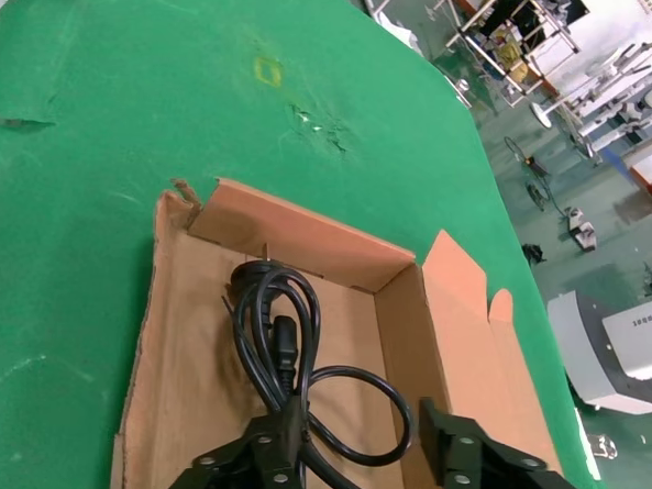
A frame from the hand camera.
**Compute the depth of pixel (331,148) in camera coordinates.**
455 mm

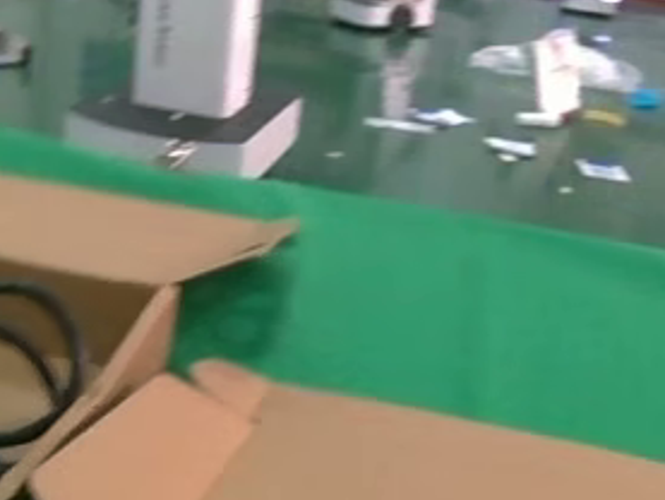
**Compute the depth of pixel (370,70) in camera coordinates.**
4601 mm

